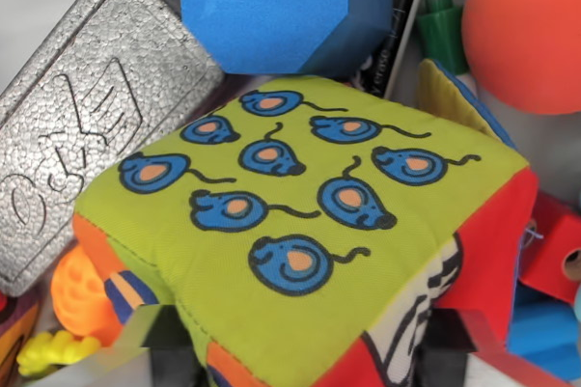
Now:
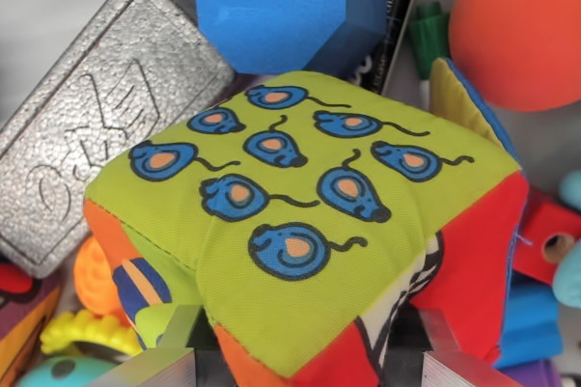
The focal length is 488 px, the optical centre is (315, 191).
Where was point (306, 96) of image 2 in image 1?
[301, 100]
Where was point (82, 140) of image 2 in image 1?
[57, 147]
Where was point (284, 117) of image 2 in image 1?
[279, 124]
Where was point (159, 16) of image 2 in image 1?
[141, 10]
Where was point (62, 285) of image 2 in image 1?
[41, 302]
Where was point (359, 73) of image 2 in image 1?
[359, 71]
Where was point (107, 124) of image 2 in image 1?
[85, 128]
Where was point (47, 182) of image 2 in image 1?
[20, 193]
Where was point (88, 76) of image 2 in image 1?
[63, 76]
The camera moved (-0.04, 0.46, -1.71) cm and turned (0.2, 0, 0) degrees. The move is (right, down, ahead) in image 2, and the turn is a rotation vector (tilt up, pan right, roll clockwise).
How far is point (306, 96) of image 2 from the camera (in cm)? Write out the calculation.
In image 1: (301, 100)
Lens distortion: small
With the camera's turn undone = (301, 100) rotated by (-0.2, 0, 0) degrees = (301, 102)
Disparity in y = 102 - 96 = 6 px, too small to triangulate
Depth ≈ 12.8 cm
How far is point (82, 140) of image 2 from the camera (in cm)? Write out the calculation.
In image 1: (57, 147)
Lens distortion: small
With the camera's turn undone = (57, 147) rotated by (-0.2, 0, 0) degrees = (57, 149)
Disparity in x = 57 - 82 = -25 px
Pixels from centre = 57 - 315 = -258 px
Depth = (focal length · move right - pixels from centre · move ahead) / disparity = (488 · (-0.04) - (-258) · (-1.71)) / (-25) = (-19.52 - 441.18) / (-25) = -460.7 / (-25) = 18.4 cm
